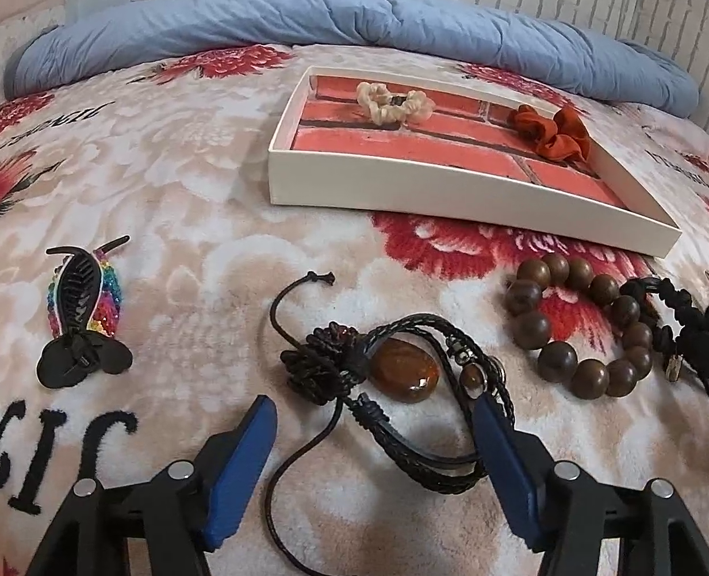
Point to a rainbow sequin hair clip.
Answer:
[81,313]

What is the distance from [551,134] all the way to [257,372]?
361 mm

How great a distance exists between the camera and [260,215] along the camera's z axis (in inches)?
7.87

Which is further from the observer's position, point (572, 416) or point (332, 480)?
point (572, 416)

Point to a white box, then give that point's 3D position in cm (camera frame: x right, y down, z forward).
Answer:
[432, 187], at (4.3, -5.7, 19.3)

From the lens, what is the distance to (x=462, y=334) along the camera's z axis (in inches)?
5.56

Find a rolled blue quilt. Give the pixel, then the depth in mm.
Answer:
[317, 31], 606 mm

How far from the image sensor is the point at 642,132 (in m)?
0.621

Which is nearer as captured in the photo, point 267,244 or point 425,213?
point 267,244

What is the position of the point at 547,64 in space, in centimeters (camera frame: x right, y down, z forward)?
(45.2, -55.3, 64.2)

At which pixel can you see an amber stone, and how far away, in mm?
(403, 377), 133 mm

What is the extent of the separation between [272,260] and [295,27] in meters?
0.679

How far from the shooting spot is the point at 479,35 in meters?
0.619

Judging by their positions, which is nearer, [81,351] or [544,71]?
[81,351]

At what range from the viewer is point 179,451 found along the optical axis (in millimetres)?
107

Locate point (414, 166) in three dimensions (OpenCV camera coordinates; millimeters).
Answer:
(31, -66, 182)

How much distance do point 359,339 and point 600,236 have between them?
0.694 feet

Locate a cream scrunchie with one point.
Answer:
(394, 100)

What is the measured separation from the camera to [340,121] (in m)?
0.300

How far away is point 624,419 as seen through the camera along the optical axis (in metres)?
0.127

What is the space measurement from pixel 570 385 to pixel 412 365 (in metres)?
0.079

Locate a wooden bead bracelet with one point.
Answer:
[575,325]

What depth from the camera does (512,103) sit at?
365 millimetres
